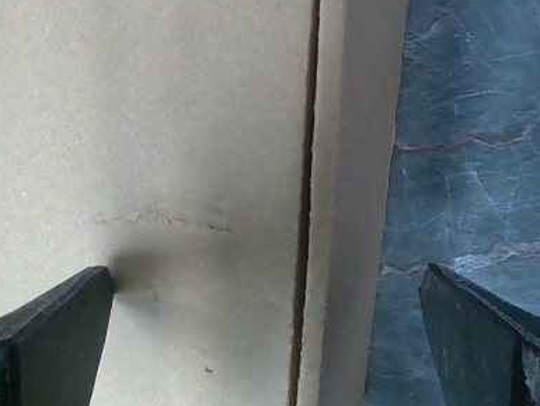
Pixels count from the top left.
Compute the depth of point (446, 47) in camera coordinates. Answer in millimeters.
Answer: Approximately 155 mm.
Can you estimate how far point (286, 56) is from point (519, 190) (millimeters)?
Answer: Somewhere around 86 mm.
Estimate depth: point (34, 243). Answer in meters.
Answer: It's 0.161 m away.
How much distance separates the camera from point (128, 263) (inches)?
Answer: Approximately 5.7 in.
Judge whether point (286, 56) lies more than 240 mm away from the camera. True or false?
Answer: False
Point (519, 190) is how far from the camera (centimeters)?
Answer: Maybe 15.6 cm.
